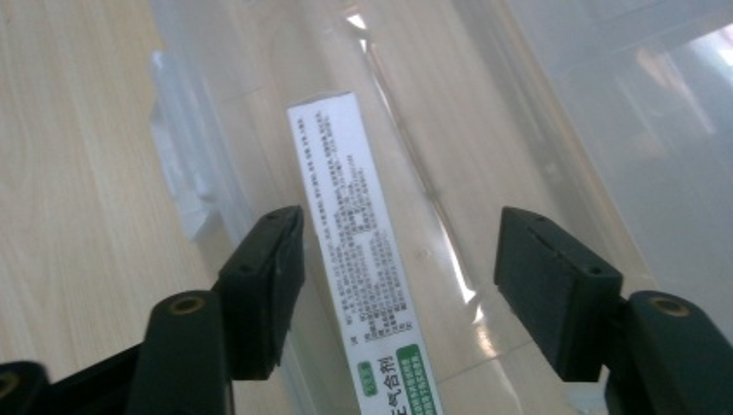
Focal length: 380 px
The depth of the spot at pixel x=170, y=310 is 6 centimetres.
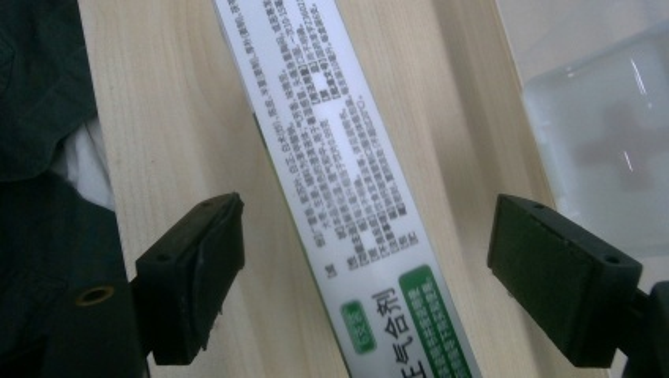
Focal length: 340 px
The depth of the spot at pixel x=357, y=218 is 9 centimetres.
